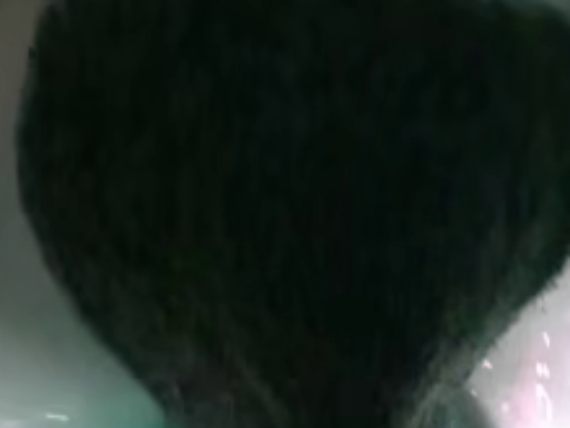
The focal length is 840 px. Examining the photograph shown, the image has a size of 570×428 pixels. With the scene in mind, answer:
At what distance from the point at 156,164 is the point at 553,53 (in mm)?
45

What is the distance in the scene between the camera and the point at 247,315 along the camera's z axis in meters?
0.09

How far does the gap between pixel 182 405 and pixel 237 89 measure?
0.128 ft

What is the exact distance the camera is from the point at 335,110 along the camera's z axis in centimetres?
8.9

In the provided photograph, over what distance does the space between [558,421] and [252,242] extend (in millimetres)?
54

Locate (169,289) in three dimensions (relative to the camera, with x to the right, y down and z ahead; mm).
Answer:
(-13, 8, 97)

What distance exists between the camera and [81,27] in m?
0.09

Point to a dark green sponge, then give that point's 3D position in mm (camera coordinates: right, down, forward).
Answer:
[330, 182], at (5, -3, 89)

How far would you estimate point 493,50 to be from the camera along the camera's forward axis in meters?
0.09

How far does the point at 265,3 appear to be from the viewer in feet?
0.29

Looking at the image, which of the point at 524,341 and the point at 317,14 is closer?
the point at 317,14

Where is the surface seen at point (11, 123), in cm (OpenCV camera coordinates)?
(-3.3, -1.1, 10.4)

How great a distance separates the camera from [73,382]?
11.0 cm

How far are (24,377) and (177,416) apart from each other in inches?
0.81

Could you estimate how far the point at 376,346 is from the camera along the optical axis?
8.9 cm

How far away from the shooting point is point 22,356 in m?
0.11
